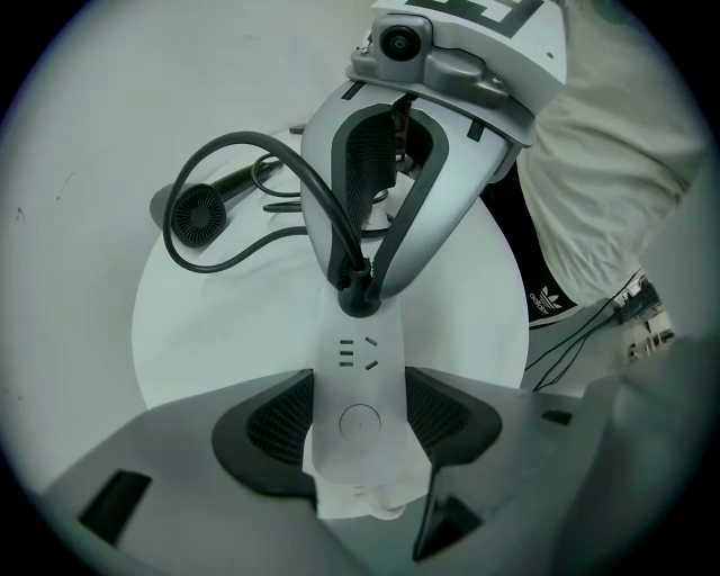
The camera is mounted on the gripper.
Estimate the camera's range to point 457,395. Answer in a sentence. The camera sees point 457,395 at a depth of 0.05 meters.
Give me the direct distance from the plug seen at 358,294 to point 440,275. Answer in a sentence. In the real scene, the plug seen at 358,294 and point 440,275 are separated by 0.11 meters, point to point.
Along the viewing direction, how far away is the plug seen at 358,294? Answer in a sentence. The camera sees the plug seen at 358,294 at a depth of 0.08 meters.
Distance, point 315,134 to the white power strip seen at 358,362? Answer in a sentence. The segment joining point 315,134 and the white power strip seen at 358,362 has a length of 0.11 meters.
Give me the depth of the white power strip seen at 358,362. Answer in a sentence. Looking through the camera, the white power strip seen at 358,362 is about 0.08 meters away.
How far away does point 455,272 sit from the point where this was shot? Answer in a sentence. Looking through the camera, point 455,272 is about 0.16 meters away.
Can you tell me which is farther away, point 440,275 or point 315,134? Answer in a sentence. Between point 315,134 and point 440,275, the one that lies farther from the camera is point 440,275.
Checking: how far is point 386,143 from my camera right now? Answer in a sentence. The depth of point 386,143 is 0.07 meters.
